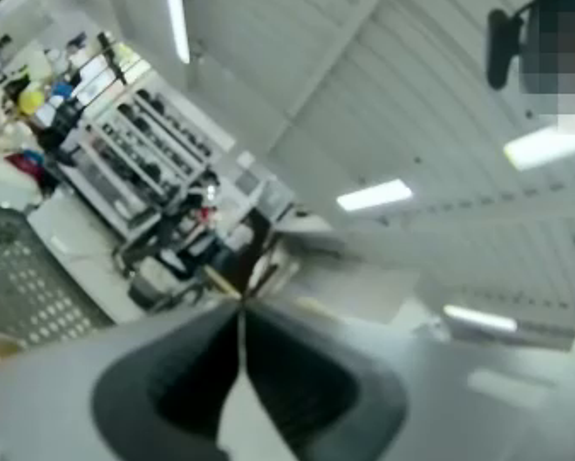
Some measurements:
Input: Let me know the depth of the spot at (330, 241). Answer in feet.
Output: Approx. 18.6 ft
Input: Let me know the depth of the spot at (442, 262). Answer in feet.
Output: Approx. 11.6 ft
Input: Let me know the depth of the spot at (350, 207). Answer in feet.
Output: Approx. 10.6 ft
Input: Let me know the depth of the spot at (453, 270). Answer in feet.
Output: Approx. 11.6 ft
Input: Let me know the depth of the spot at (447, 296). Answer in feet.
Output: Approx. 13.3 ft
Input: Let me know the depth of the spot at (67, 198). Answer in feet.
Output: Approx. 8.5 ft
